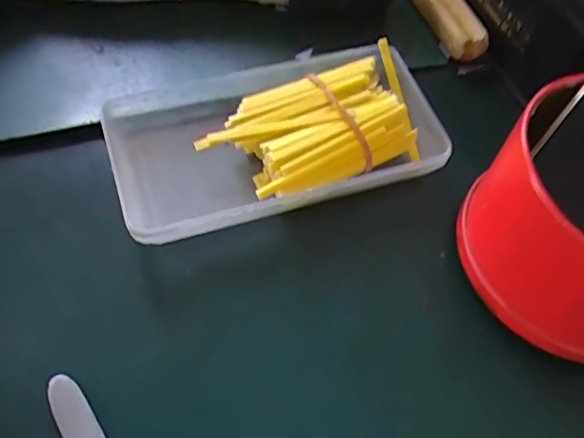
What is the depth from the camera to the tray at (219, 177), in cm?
28.1
